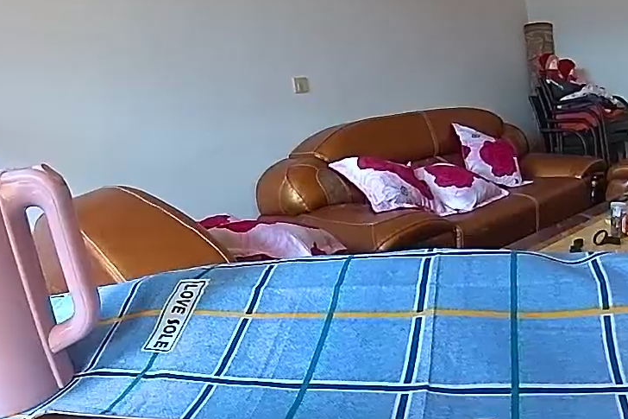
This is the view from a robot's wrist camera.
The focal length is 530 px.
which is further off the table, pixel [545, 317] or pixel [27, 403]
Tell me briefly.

Pixel [545, 317] is higher.

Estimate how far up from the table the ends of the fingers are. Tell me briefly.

The tips are 13.3 cm up.

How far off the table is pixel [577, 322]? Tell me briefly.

Its height is 2.1 cm.

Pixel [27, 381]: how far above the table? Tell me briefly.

Its height is 1.6 cm.

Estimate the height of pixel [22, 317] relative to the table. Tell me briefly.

It's 7.3 cm up.

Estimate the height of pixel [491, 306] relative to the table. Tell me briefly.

It's 2.9 cm up.

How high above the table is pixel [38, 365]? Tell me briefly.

It's 2.6 cm up.

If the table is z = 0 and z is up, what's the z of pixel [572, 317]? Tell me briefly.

It's 2.4 cm up.

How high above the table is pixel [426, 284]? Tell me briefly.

It's 4.0 cm up.

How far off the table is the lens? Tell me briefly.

The camera is at 21.0 cm.

